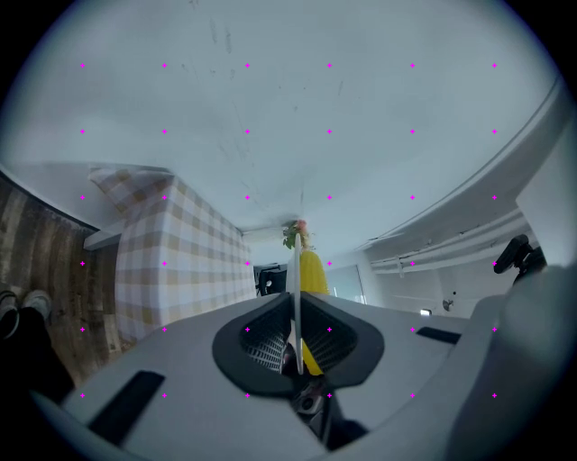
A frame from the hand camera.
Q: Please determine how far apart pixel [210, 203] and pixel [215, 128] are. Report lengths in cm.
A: 26.3
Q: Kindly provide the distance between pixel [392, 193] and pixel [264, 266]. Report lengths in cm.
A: 235.0
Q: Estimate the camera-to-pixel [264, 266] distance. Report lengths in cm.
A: 248.8
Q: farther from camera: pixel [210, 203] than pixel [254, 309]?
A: Yes
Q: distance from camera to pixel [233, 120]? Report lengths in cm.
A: 19.2
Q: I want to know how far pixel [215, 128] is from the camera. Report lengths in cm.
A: 19.6
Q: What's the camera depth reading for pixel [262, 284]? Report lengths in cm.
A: 219.1
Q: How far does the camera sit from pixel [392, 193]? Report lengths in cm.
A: 53.5
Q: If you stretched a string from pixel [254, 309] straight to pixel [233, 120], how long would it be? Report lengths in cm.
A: 28.2
